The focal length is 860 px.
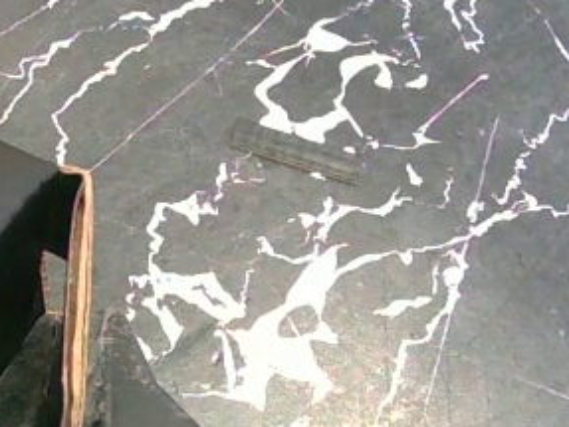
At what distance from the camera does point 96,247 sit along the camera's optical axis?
175 millimetres

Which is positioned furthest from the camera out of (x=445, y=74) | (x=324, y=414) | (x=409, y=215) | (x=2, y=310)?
(x=445, y=74)

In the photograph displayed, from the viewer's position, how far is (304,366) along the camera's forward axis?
0.174m

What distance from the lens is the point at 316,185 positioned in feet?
0.638

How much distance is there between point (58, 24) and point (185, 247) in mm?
64

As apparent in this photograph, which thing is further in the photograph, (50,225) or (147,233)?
(147,233)

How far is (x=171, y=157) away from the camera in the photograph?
19.0 centimetres

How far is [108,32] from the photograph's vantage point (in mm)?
202

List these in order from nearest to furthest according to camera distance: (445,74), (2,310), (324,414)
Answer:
1. (2,310)
2. (324,414)
3. (445,74)

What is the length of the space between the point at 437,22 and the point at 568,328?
82 millimetres

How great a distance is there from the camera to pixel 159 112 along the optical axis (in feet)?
0.639

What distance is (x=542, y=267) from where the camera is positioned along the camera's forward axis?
19.8 cm

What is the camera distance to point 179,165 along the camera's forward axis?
0.189m

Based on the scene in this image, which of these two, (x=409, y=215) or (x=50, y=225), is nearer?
(x=50, y=225)

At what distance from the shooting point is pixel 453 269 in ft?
0.632

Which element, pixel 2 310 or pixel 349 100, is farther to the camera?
pixel 349 100

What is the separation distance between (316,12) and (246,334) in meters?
0.087

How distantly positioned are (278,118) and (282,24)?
28 mm

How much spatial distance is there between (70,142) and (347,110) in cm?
6.5

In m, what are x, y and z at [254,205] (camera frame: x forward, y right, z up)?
(0.189, -0.007, 0.002)

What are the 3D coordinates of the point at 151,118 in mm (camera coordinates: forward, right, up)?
(193, -30, 22)

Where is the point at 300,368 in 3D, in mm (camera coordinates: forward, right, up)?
(173, 2, -31)
